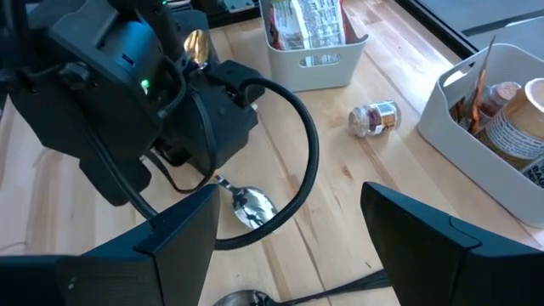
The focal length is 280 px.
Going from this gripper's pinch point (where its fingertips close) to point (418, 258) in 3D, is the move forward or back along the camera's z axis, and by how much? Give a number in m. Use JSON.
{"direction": "back", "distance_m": 0.030}

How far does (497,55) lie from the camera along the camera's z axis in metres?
0.35

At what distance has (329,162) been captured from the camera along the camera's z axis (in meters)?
0.35

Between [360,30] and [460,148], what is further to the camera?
[360,30]

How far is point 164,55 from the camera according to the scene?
184 millimetres

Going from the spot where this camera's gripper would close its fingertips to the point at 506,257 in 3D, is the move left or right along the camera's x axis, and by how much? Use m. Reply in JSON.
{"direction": "right", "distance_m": 0.039}

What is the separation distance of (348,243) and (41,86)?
11.31 inches

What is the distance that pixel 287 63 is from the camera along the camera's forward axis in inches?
15.13

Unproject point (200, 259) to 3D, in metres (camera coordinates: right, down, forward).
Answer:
(-0.022, 0.034, 0.086)

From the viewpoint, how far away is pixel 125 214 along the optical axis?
32.6 centimetres

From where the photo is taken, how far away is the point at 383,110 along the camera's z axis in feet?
1.14

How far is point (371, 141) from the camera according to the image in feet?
1.21

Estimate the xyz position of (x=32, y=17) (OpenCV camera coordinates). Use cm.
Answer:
(-10.0, -5.6, 11.5)

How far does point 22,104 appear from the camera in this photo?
0.13 meters

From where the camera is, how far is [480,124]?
31.6 centimetres

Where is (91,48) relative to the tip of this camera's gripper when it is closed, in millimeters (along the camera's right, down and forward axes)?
(-90, -64, 13)

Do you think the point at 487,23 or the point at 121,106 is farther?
the point at 487,23

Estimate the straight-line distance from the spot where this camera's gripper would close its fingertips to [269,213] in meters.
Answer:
0.20

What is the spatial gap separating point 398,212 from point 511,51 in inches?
15.15

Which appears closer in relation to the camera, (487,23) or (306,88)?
(306,88)

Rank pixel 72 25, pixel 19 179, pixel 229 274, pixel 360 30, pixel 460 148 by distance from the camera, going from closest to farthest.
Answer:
1. pixel 72 25
2. pixel 229 274
3. pixel 460 148
4. pixel 19 179
5. pixel 360 30

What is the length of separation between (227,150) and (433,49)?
0.43m

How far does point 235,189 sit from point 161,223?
0.859 ft

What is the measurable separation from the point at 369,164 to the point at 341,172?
3.9 cm

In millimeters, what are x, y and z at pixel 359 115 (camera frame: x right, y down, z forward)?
(113, -46, 352)

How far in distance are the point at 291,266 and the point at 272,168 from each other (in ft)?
0.39

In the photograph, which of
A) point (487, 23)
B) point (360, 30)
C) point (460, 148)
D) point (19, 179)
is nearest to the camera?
point (460, 148)
